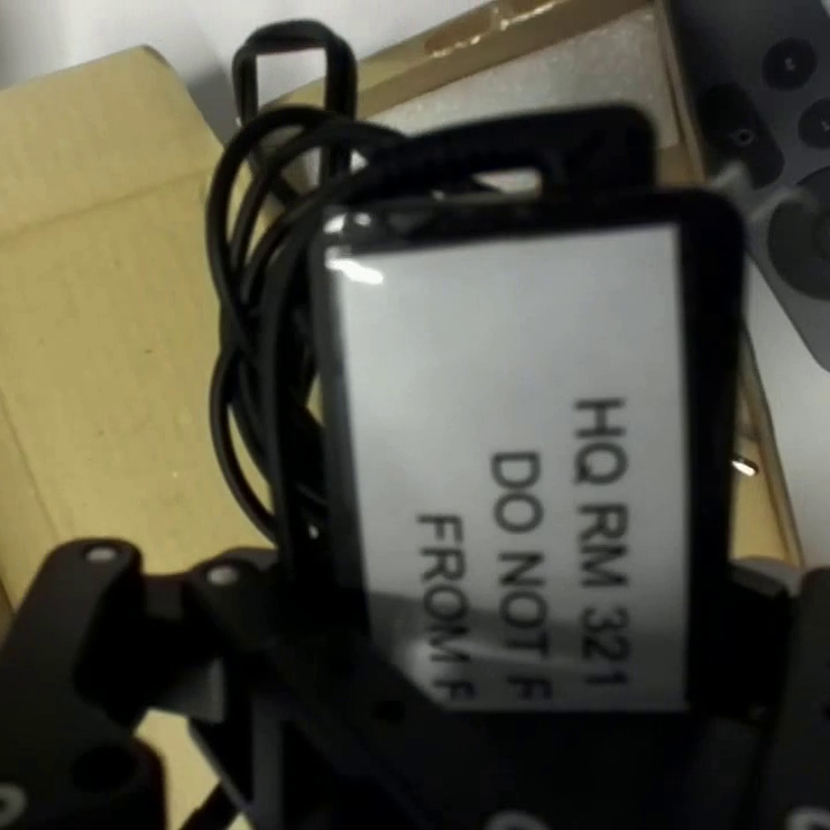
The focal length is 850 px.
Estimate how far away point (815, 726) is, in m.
0.083
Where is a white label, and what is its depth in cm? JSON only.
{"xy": [512, 347], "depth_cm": 10.5}
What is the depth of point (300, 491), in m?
0.136
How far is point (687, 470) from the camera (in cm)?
10.7
